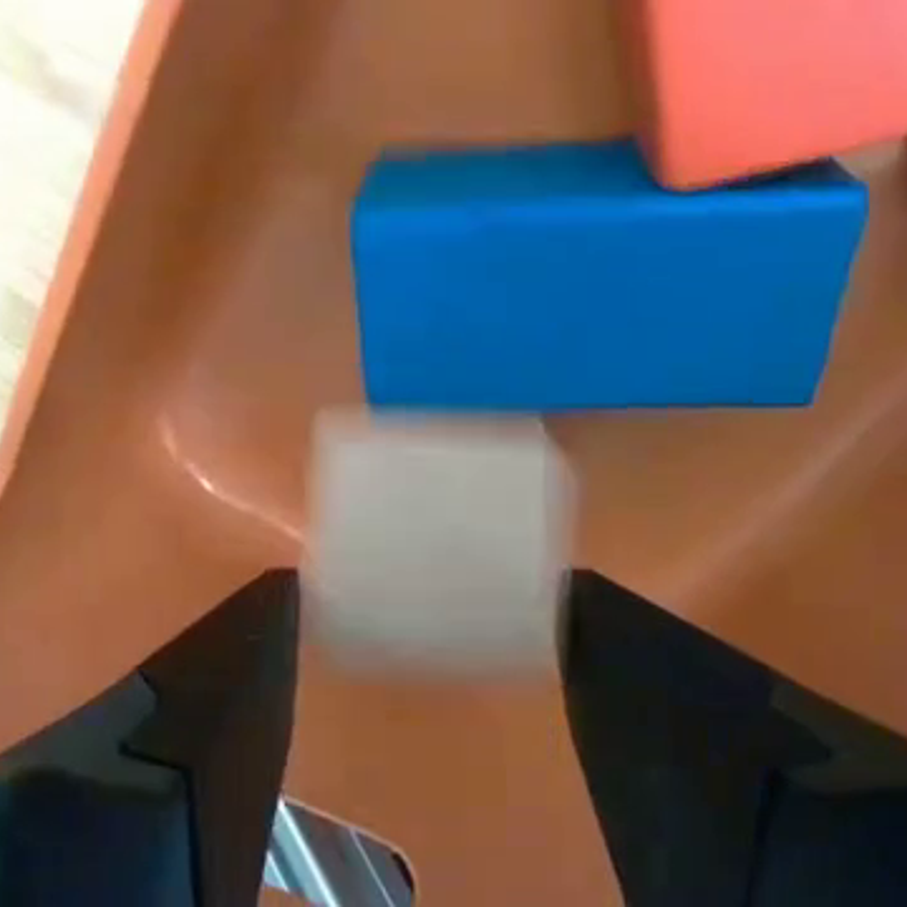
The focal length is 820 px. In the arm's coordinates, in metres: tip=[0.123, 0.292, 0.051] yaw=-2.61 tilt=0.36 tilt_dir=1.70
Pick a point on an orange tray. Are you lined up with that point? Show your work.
Orange tray: at (895, 530)
Spot straight below the gripper: (427, 598)
Error right in the image ≈ 0.077 m
Error up in the image ≈ -0.013 m, ignoring height (the point only appears above the landing spot because of the viewpoint)
Image right, in the arm's axes = (cos(yaw), sin(yaw)) = (cos(-2.61), sin(-2.61)) = (-0.862, -0.507)
Image up, in the arm's axes = (-sin(yaw), cos(yaw)) = (0.507, -0.862)
Move = error right × image right + error up × image up = 0.077 × (-0.862, -0.507) + (-0.013) × (0.507, -0.862) = (-0.073, -0.028) m
Target = tip + move = (0.123, 0.292) + (-0.073, -0.028) = (0.050, 0.264) m
Length of the move = √((-0.073)² + (-0.028)²) = 0.078 m
Lined up (within 0.02 m)? 0.078 ≥ 0.02, so no
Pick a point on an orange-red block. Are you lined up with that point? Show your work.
Orange-red block: at (789, 79)
Spot straight below the gripper: (427, 598)
Error right in the image ≈ 0.033 m
Error up in the image ≈ 0.060 m
Image right, in the arm's axes = (cos(yaw), sin(yaw)) = (cos(-2.61), sin(-2.61)) = (-0.862, -0.507)
Image up, in the arm's axes = (-sin(yaw), cos(yaw)) = (0.507, -0.862)
Move = error right × image right + error up × image up = 0.033 × (-0.862, -0.507) + 0.060 × (0.507, -0.862) = (0.002, -0.068) m
Target = tip + move = (0.123, 0.292) + (0.002, -0.068) = (0.125, 0.224) m
Length of the move = √(0.002² + (-0.068)²) = 0.068 m
Lined up (within 0.02 m)? 0.068 ≥ 0.02, so no
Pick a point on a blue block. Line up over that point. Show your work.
Blue block: at (573, 288)
Spot straight below the gripper: (427, 598)
Error right in the image ≈ 0.014 m
Error up in the image ≈ 0.036 m
Image right, in the arm's axes = (cos(yaw), sin(yaw)) = (cos(-2.61), sin(-2.61)) = (-0.862, -0.507)
Image up, in the arm's axes = (-sin(yaw), cos(yaw)) = (0.507, -0.862)
Move = error right × image right + error up × image up = 0.014 × (-0.862, -0.507) + 0.036 × (0.507, -0.862) = (0.006, -0.038) m
Target = tip + move = (0.123, 0.292) + (0.006, -0.038) = (0.129, 0.254) m
Length of the move = √(0.006² + (-0.038)²) = 0.038 m
Lined up before the move (within 0.02 m)? 0.038 ≥ 0.02, so no
